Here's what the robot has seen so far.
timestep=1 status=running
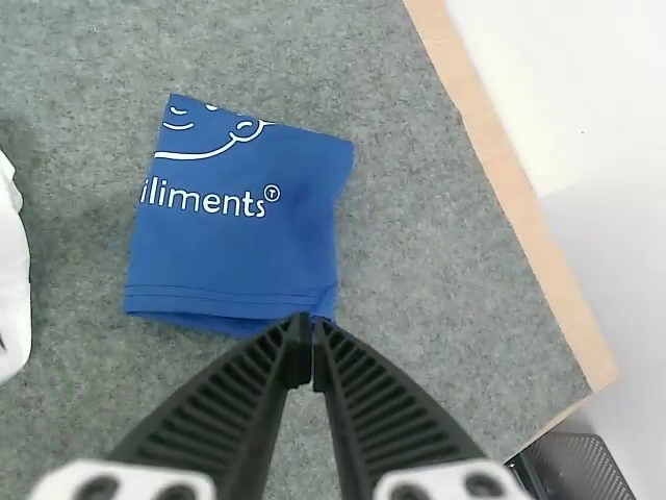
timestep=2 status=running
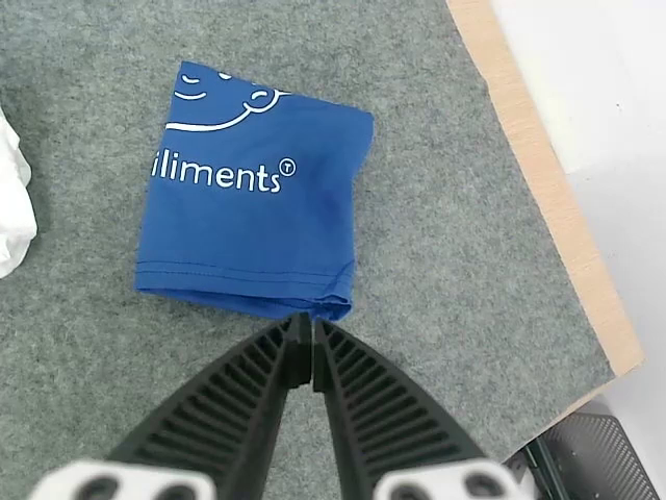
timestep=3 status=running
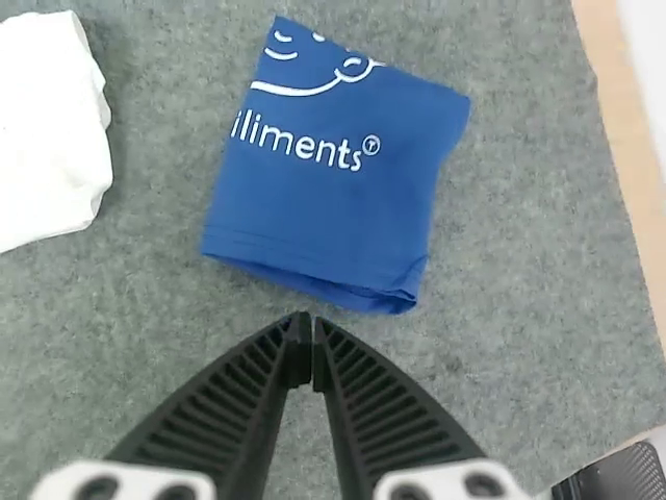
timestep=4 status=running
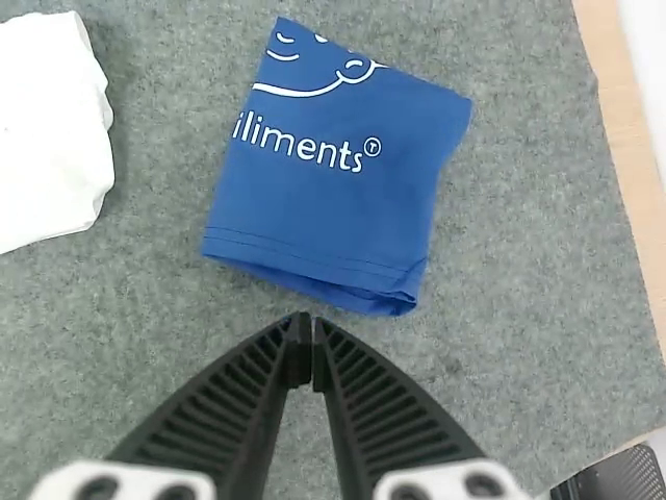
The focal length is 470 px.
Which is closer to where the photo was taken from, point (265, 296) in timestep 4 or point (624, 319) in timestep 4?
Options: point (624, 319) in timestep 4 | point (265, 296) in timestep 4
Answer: point (265, 296) in timestep 4
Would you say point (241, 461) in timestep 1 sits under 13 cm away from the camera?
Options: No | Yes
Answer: Yes
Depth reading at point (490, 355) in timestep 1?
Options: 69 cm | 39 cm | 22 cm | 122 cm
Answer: 39 cm
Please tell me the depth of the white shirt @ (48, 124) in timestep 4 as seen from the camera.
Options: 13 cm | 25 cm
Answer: 25 cm
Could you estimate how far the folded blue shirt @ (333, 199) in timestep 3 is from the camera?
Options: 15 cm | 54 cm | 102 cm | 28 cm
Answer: 28 cm
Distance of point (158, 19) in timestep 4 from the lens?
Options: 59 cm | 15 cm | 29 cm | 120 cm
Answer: 29 cm
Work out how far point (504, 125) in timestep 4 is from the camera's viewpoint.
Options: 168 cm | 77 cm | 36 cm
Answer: 36 cm
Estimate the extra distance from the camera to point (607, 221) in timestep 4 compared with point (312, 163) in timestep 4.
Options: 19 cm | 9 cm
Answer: 9 cm
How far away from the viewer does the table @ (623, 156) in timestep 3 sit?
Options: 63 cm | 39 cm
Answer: 39 cm
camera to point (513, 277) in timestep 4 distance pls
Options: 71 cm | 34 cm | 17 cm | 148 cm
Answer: 34 cm
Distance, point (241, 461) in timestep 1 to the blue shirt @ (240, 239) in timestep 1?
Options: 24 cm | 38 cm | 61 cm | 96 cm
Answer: 24 cm
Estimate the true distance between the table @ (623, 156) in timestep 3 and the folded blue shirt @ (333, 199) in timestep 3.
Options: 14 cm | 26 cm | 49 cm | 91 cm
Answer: 26 cm
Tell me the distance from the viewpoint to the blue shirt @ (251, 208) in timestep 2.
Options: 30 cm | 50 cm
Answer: 30 cm
